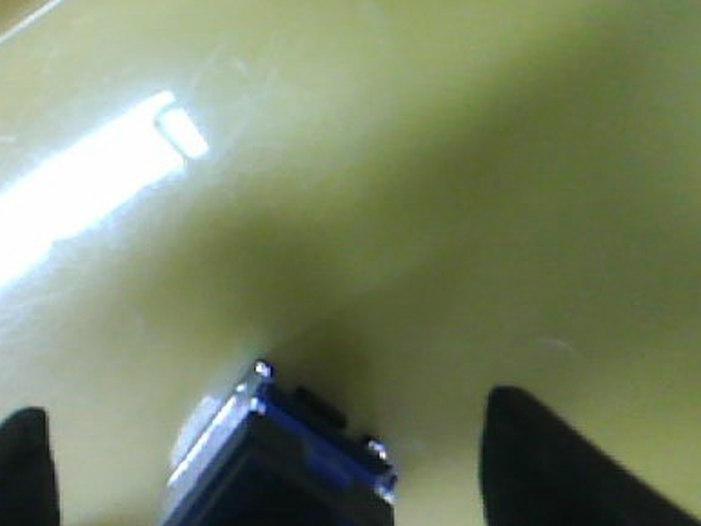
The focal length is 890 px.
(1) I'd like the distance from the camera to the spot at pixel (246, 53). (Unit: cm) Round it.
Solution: Roughly 16 centimetres.
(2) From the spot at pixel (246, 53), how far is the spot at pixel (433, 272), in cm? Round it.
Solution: Roughly 5 centimetres.
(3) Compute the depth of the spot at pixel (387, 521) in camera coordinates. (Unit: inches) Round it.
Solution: Roughly 6 inches.
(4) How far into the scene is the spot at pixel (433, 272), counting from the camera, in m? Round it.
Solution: Roughly 0.17 metres.
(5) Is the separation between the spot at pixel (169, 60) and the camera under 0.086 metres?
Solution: Nope.
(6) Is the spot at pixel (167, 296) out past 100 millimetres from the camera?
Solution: Yep.
